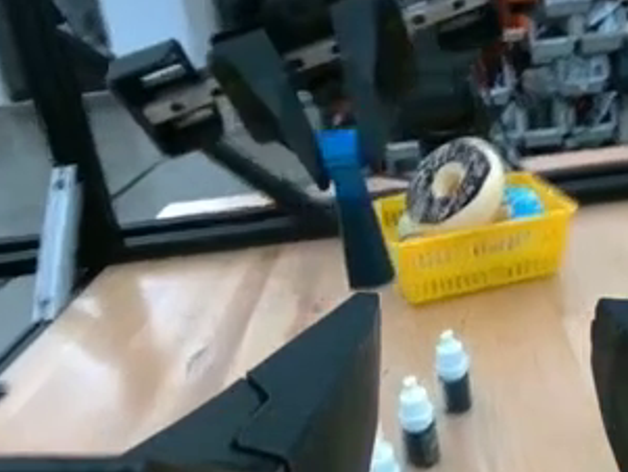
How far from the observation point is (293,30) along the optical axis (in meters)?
0.312

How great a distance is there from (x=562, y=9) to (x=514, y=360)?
6.194 ft

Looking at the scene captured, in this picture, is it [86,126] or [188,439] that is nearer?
[188,439]

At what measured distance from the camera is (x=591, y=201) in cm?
64.1

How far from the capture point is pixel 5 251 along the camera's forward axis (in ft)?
2.512

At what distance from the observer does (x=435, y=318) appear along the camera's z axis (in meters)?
0.493

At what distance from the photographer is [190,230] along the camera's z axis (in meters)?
0.731

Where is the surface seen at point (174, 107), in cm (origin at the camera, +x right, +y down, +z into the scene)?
(-6.5, -6.2, 33.4)

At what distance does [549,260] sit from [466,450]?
0.206m

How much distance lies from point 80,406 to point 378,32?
332mm

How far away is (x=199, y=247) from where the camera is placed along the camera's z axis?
709 mm

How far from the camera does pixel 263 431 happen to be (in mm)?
65

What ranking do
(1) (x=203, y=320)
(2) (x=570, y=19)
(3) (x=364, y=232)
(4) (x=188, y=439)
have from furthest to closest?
(2) (x=570, y=19) → (1) (x=203, y=320) → (3) (x=364, y=232) → (4) (x=188, y=439)

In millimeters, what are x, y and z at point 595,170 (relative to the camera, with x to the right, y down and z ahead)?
(297, -69, 675)

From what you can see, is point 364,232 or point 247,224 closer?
point 364,232

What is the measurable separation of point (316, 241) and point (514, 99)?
5.654ft

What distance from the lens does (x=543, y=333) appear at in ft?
1.456

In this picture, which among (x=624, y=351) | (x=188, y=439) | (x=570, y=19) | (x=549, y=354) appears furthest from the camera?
(x=570, y=19)

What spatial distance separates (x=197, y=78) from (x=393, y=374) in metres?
0.224

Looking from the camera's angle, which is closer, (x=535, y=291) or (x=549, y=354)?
(x=549, y=354)

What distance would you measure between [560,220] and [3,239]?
0.606m

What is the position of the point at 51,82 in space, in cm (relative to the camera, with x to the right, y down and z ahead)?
(-23.9, -14.3, 66.0)

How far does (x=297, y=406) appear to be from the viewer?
7.0 centimetres
